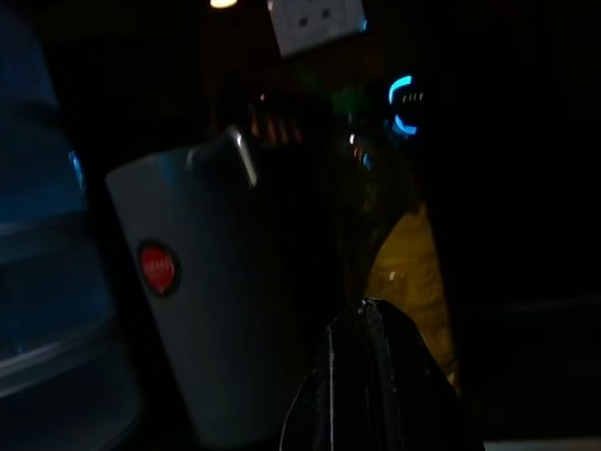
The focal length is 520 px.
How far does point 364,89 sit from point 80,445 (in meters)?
0.387

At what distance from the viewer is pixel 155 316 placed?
42.4 centimetres

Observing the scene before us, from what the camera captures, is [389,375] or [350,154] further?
[350,154]

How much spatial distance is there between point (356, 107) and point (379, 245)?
0.108 meters

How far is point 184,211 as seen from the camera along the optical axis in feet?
1.273

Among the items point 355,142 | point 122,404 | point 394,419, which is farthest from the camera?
point 122,404

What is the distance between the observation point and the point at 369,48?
443mm

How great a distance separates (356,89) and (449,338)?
0.204m

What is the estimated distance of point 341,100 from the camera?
39.1 cm

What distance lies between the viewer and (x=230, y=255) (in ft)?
1.296

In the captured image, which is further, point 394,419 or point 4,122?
point 4,122

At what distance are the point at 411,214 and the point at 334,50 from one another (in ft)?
0.544

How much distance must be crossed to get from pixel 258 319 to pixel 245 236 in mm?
66

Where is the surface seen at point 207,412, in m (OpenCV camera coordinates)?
(-0.074, 0.150, 0.414)

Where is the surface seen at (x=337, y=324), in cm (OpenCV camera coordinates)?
(0.7, 1.7, 9.0)

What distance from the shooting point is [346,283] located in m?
0.424

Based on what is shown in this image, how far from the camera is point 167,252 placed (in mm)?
393

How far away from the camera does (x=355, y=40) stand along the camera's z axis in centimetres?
44.5

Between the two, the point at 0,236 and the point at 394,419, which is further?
the point at 0,236

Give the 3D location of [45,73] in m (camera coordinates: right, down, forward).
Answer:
(-0.243, -0.146, 0.509)

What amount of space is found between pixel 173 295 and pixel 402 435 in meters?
0.351

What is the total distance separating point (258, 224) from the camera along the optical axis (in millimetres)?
410

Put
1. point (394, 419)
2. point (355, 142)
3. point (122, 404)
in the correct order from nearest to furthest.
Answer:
point (394, 419), point (355, 142), point (122, 404)
